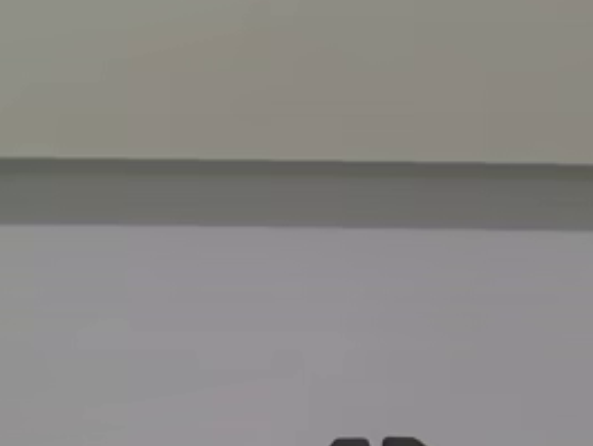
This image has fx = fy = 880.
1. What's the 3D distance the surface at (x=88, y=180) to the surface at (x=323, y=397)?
approx. 19.0 centimeters
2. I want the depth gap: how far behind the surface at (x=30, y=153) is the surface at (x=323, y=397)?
approx. 8.9 centimeters
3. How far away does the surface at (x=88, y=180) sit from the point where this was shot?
approx. 49.4 centimeters
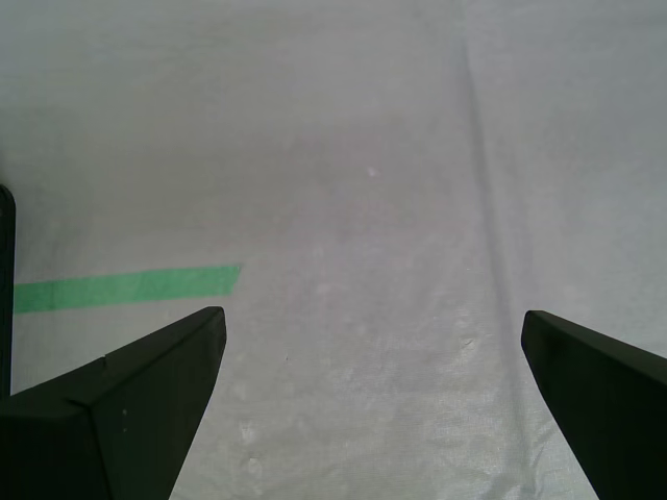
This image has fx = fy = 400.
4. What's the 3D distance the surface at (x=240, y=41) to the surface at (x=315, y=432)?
approx. 26.3 centimeters
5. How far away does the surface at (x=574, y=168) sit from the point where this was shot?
approx. 26.5 centimeters
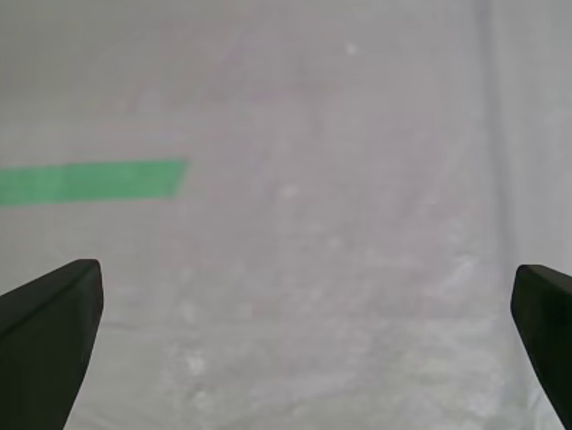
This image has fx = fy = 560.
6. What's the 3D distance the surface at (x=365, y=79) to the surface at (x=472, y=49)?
approx. 5.9 centimeters
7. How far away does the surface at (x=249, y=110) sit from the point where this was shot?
approx. 28.4 centimeters
